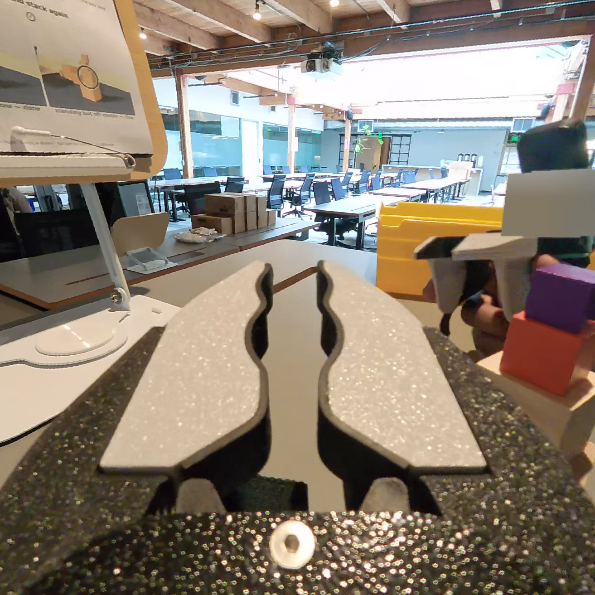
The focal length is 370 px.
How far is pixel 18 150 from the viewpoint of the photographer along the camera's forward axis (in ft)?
0.998

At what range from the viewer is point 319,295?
4.75 inches

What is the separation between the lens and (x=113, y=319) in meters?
0.380

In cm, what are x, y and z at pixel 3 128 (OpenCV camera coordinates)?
(-23.7, -13.6, 29.5)

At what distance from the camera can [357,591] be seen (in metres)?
0.046

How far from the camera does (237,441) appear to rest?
68 mm

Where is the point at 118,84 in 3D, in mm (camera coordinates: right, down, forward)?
(-183, -216, 373)

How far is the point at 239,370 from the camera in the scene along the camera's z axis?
0.083 meters

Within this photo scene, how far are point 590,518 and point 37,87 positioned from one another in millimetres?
428

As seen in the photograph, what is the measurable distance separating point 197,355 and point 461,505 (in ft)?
0.198

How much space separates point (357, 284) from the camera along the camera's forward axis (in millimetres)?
114

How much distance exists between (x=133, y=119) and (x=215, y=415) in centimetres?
41.2

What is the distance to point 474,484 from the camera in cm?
6.2

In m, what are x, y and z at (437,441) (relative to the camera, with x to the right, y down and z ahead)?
(0.026, 0.027, 0.068)

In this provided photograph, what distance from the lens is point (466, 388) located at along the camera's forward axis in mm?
79
